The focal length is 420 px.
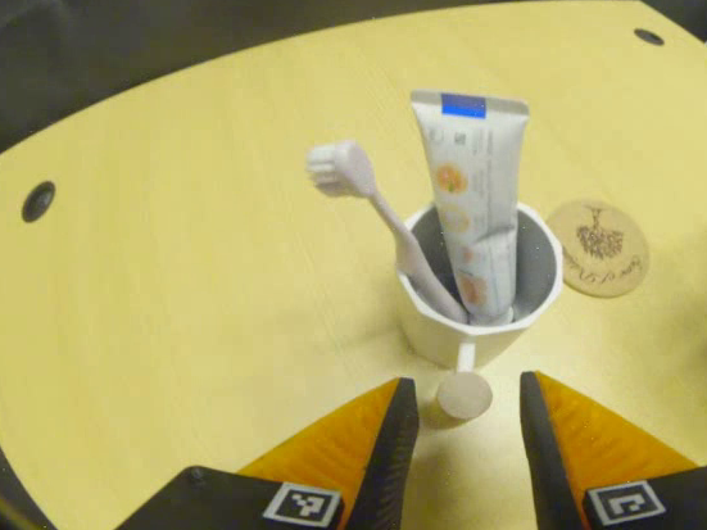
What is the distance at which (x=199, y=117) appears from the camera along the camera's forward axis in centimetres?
39.0

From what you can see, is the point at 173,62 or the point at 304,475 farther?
the point at 173,62

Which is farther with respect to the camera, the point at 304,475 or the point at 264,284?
the point at 264,284

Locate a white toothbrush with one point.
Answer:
(350, 170)

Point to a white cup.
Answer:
(439,333)

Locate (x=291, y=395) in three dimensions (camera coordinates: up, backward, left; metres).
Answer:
(-0.100, -0.261, 0.045)

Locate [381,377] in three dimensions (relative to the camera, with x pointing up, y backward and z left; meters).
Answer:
(-0.085, -0.260, -0.015)

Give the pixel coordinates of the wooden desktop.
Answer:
(175, 291)

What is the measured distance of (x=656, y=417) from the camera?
0.216m

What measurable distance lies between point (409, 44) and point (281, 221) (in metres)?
0.298

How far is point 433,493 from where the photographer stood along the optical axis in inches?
8.81

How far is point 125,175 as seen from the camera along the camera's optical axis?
1.209 ft

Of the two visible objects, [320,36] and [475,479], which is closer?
[475,479]

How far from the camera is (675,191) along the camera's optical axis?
0.296 m

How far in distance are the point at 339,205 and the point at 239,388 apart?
0.175 m

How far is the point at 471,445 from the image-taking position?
0.768 feet

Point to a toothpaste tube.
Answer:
(475, 182)

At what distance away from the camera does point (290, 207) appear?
1.068ft

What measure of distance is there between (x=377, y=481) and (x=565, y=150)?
36.1cm

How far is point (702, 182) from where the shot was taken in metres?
0.296

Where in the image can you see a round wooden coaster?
[604, 248]

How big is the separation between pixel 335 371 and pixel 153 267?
0.178 m
